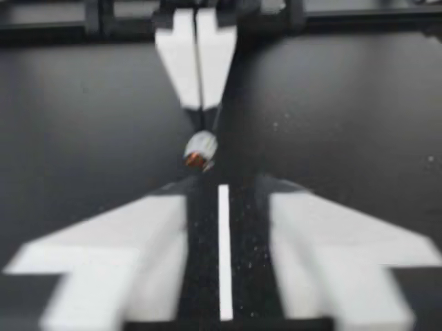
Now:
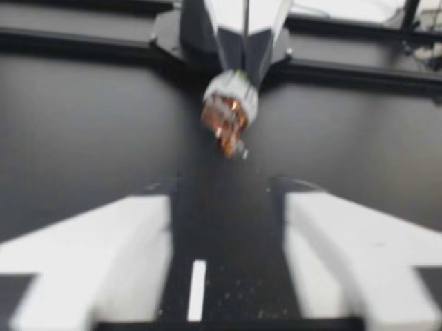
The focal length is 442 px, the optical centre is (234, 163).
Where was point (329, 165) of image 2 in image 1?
[330, 100]
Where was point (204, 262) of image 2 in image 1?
[229, 188]
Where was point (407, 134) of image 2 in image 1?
[400, 64]
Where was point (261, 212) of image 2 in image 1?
[273, 144]
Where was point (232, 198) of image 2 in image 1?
[247, 137]
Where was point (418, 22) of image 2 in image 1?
out of view
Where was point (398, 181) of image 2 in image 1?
[393, 105]
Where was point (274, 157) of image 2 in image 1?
[281, 100]
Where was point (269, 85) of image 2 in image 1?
[271, 40]
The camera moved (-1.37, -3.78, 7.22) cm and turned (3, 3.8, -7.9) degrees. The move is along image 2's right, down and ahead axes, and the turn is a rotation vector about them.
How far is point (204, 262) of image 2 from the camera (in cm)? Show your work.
Match in image 1: (229, 188)
Lens distortion: small
Corrected for the turn = (229, 188) rotated by (-3, -3.8, 7.9) degrees = (195, 208)
Disparity in y = 208 - 262 = -54 px
Pixels from centre = 208 - 163 = 45 px
Depth = (focal length · move down - pixels from centre · move ahead) / disparity = (442 · (-3.78) - 45 · 7.22) / (-54) = (-1670.76 - 324.9) / (-54) = -1995.66 / (-54) = 37.0 cm
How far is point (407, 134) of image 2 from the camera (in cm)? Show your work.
Match in image 1: (400, 64)
Lens distortion: small
Corrected for the turn = (400, 64) rotated by (-3, -3.8, 7.9) degrees = (376, 111)
Disparity in x = 376 - 407 = -31 px
Pixels from centre = 376 - 234 = 142 px
Depth = (focal length · move right - pixels from centre · move ahead) / disparity = (442 · (-1.37) - 142 · 7.22) / (-31) = (-605.54 - 1025.24) / (-31) = -1630.78 / (-31) = 52.6 cm
